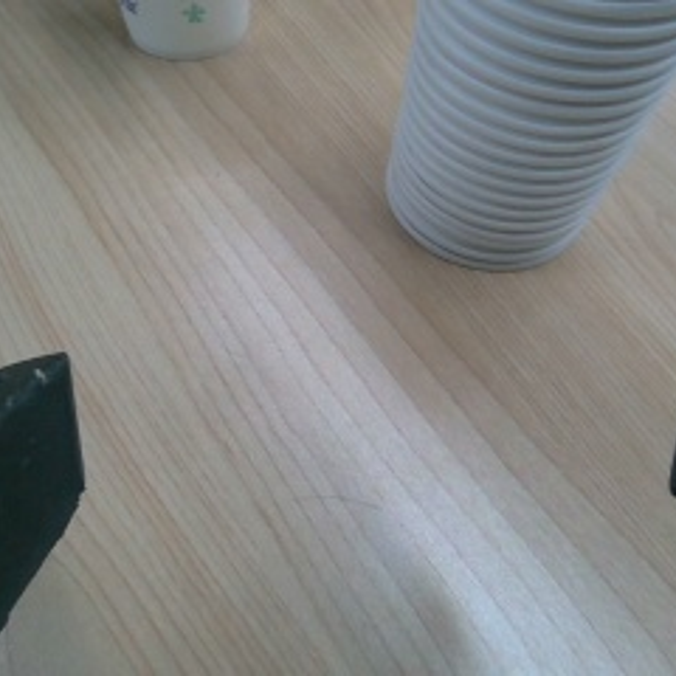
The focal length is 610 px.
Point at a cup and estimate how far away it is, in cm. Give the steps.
Position in the image: (181, 29)
Edge pixels: (128, 29), (246, 29)
Size in pixels = 246 - 128 = 118 px
Actual size ~ 4.9 cm
Distance from the camera = focal length * actual size / size in pixels = 610 * 4.9 / 118 = 25.3 cm
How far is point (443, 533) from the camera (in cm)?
16.3
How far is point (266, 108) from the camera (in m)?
0.245
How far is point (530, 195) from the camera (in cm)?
17.8
